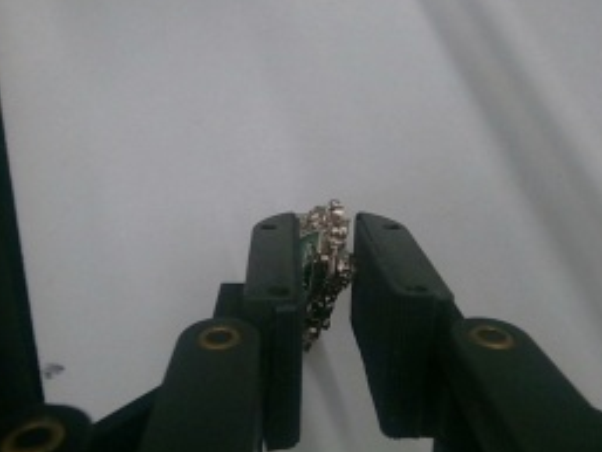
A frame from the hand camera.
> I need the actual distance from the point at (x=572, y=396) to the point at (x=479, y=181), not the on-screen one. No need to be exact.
9 cm
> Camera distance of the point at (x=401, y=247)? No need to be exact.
9 cm
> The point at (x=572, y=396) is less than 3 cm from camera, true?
no
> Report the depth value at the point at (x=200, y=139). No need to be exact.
15 cm
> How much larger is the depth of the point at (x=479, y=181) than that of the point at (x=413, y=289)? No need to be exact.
7 cm
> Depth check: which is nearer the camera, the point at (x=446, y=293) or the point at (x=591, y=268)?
the point at (x=446, y=293)
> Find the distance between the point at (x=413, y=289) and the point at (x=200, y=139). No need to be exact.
9 cm
